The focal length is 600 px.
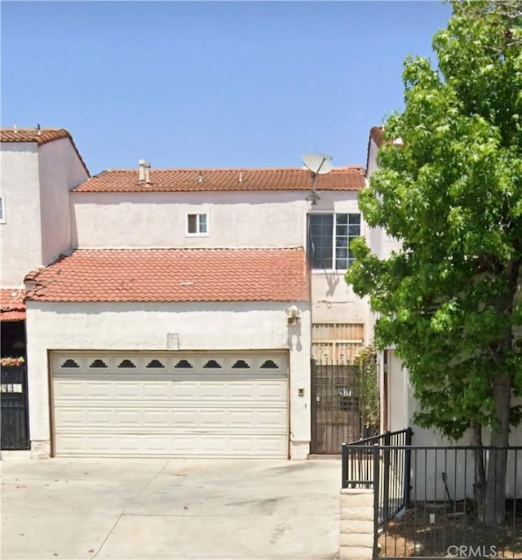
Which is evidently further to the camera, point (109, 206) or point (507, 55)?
point (109, 206)

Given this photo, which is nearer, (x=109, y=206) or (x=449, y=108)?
(x=449, y=108)

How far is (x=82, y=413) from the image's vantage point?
1252 centimetres

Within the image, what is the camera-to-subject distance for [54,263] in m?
14.9

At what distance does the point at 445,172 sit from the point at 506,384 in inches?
110

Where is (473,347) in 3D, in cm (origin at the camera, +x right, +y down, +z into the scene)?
(237, 75, 665)

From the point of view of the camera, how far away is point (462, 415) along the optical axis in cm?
708

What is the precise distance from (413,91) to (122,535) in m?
6.72

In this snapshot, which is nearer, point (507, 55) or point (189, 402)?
point (507, 55)

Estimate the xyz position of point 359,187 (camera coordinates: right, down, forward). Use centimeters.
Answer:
(274, -258, 1666)

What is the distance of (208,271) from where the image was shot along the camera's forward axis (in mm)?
13922

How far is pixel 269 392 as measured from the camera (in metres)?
12.4

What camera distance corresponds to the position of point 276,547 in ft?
24.5

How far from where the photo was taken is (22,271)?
14.6 m

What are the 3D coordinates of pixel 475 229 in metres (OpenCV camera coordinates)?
(2.25, -0.52, 6.24)

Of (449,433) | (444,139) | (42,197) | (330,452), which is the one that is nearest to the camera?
(444,139)

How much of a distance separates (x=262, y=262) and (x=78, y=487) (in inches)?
269

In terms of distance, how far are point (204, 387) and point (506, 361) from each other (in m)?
7.01

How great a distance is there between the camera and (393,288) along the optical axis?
7504 mm

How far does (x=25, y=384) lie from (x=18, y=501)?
139 inches

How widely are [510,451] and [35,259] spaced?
37.2ft

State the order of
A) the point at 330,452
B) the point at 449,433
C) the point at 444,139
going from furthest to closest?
the point at 330,452, the point at 449,433, the point at 444,139

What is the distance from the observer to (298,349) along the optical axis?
1224 centimetres
